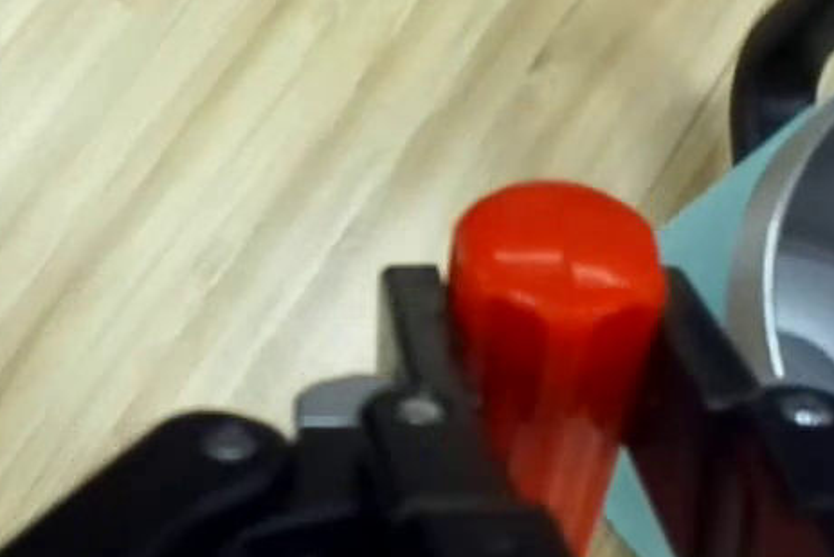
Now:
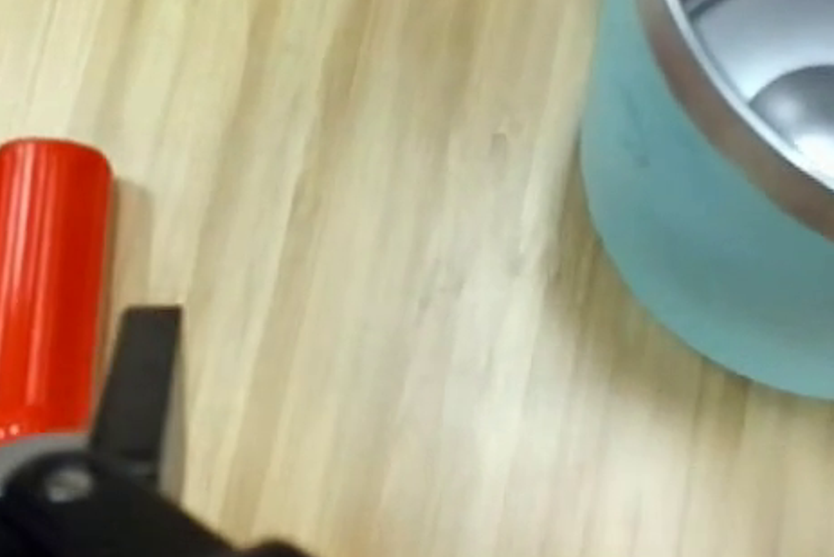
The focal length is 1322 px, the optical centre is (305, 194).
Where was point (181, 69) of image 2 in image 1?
[291, 85]
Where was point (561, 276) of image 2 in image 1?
hidden
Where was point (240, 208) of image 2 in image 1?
[295, 222]
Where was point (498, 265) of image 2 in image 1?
hidden
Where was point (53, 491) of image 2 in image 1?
on the gripper
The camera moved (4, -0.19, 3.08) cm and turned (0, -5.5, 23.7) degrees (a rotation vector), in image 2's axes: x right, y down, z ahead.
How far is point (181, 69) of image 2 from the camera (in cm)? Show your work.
In image 1: (291, 85)
Lens distortion: small
Without the rotation = (291, 85) rotated by (0, 5.5, -23.7) degrees = (372, 74)
Shift in x = 372 − 181 = 191 px
Pixels from centre = 372 − 305 = 67 px
Depth = (focal length × move right − pixels from centre × move ahead) ÷ shift = (1322 × 4 − 67 × 3.08) ÷ 191 = (5288 − 206.36) ÷ 191 = 5081.64 ÷ 191 = 26.6 cm
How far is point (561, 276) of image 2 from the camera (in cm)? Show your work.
In image 1: hidden, so can't triangulate
Depth by eye ≈ 24.5 cm
